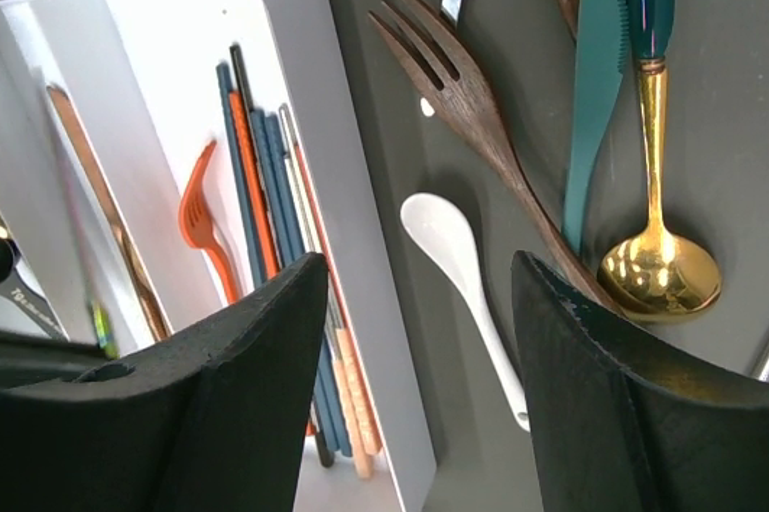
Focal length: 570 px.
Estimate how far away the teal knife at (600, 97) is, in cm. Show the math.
True span: about 1.2 cm
Opposite edges: (575, 96), (616, 99)
Span in the image = sqrt((616 - 575)^2 + (99 - 96)^2) = 41 px
Depth = focal length * true span / span in the image = 570 * 1.2 / 41 = 16.7 cm
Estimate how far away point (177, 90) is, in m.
0.235
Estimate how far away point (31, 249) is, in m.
0.276
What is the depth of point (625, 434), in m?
0.066
